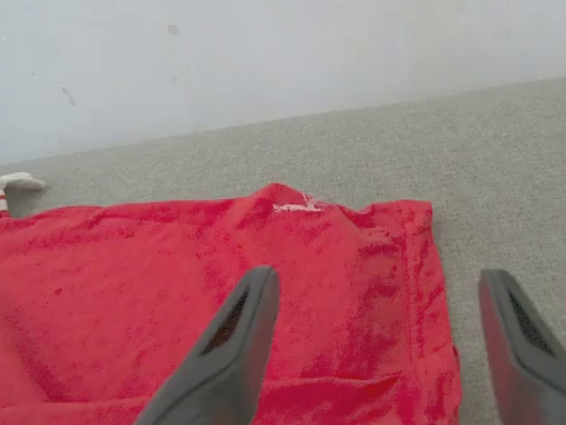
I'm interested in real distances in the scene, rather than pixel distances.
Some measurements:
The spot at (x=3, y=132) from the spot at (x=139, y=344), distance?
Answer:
About 44.2 cm
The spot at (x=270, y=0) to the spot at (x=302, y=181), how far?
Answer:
About 24.0 cm
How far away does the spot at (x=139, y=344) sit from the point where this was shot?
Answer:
About 25.3 cm
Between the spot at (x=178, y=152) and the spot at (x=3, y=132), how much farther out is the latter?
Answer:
About 19.1 cm
